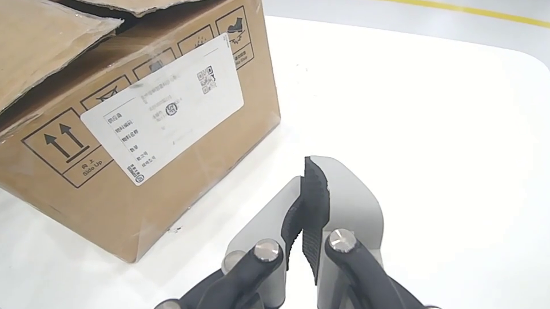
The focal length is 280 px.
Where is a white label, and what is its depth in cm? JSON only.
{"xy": [146, 124], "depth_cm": 21.2}
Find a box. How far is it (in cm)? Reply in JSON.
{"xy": [110, 88], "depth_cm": 18.0}
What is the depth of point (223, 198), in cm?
30.3
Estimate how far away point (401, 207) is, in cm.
28.6
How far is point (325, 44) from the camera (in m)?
0.471
